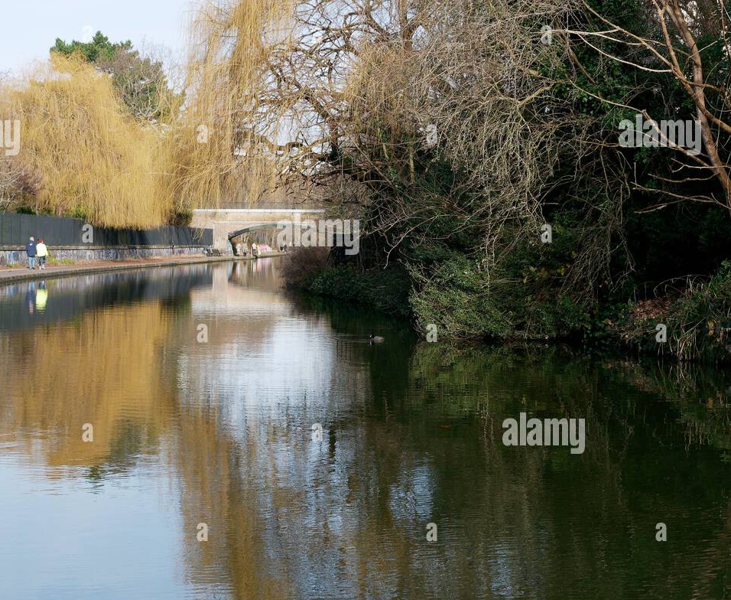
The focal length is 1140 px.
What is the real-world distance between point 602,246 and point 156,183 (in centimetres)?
1538

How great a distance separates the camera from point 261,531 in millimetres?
7176

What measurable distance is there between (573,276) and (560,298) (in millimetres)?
584

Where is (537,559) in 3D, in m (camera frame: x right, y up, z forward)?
(0.99, -1.49, 6.69)

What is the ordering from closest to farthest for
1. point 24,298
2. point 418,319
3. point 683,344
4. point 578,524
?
point 578,524 → point 683,344 → point 418,319 → point 24,298

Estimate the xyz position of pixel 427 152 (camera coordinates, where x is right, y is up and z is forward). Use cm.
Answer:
(131, 314, 2438)

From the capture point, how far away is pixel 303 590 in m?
5.97

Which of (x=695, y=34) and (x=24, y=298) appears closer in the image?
(x=695, y=34)

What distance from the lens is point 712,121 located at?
17166mm

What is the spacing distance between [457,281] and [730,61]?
6.69 metres

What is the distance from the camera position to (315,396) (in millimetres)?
13545

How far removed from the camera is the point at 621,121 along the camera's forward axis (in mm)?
17266

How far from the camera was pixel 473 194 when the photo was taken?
19475mm

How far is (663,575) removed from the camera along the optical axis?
641 cm

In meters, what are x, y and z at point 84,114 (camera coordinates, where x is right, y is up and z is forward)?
(-13.77, 9.09, 55.23)

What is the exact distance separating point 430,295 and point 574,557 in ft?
49.3

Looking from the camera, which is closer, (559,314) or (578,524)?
(578,524)

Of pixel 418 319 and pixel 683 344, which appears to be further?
pixel 418 319

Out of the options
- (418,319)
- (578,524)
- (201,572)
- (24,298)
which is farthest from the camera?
(24,298)

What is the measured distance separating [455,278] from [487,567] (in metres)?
14.8

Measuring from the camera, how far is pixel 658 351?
732 inches

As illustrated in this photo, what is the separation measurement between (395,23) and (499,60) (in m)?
8.28

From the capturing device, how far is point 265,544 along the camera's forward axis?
6850 mm
